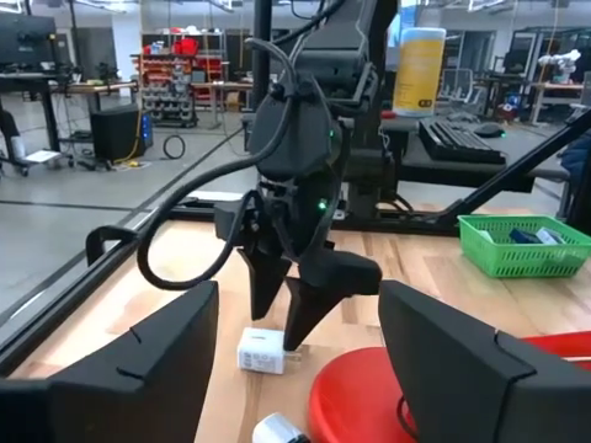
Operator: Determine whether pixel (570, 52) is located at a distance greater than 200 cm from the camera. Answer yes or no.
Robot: yes
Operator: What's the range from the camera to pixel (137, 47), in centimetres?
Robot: about 448.1 cm
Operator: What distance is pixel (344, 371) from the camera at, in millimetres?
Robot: about 346 mm
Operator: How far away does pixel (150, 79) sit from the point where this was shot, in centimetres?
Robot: about 465.5 cm
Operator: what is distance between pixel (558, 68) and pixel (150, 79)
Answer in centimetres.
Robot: about 450.8 cm
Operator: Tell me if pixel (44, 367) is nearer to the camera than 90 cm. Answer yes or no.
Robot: yes
